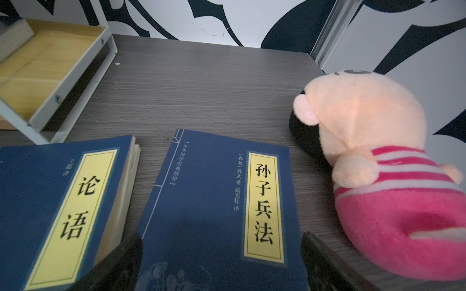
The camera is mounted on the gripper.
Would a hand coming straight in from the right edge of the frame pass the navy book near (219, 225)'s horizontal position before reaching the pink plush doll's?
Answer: no
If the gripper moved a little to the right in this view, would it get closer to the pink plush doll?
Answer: yes
